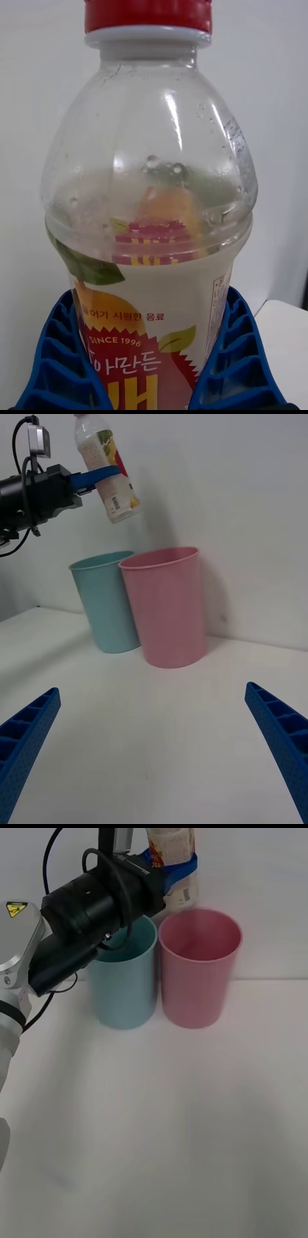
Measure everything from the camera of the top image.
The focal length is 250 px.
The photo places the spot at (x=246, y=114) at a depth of 370 millimetres.
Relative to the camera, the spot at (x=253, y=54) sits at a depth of 347 millimetres.
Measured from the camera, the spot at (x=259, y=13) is 335 millimetres away.
